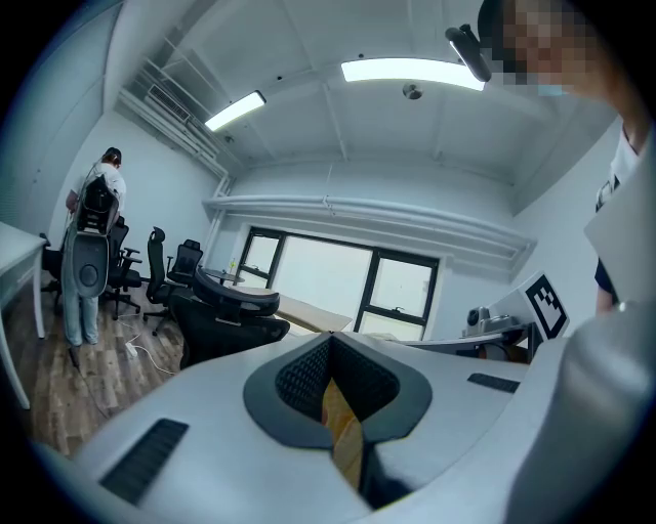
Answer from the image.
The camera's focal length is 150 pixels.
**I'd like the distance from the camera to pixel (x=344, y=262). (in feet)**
8.4 feet.

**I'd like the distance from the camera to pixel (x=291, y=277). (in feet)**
9.3 feet.

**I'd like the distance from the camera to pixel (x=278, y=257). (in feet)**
9.7 feet.

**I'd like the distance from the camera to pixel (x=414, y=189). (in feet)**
6.6 feet.

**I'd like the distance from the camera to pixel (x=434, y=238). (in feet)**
6.2 feet.

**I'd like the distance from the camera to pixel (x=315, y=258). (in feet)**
9.0 feet.

